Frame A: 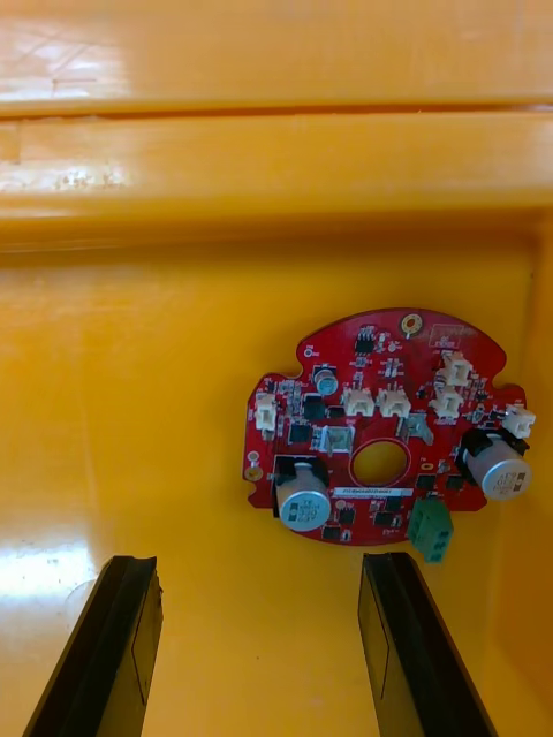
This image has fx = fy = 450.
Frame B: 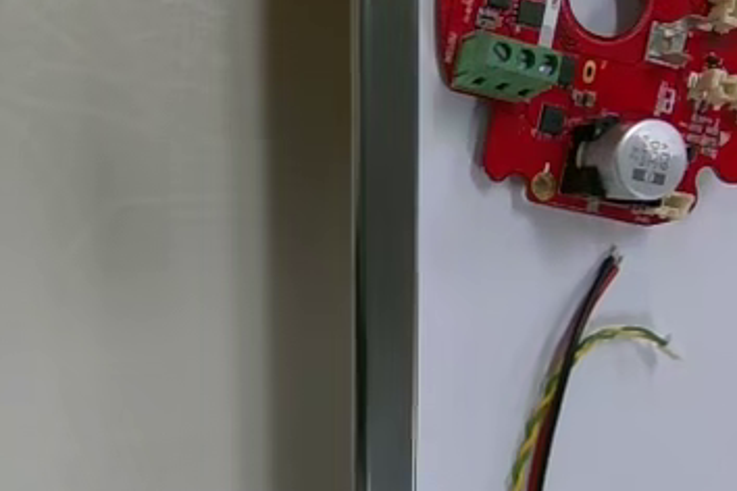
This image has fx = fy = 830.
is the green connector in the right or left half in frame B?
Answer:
right
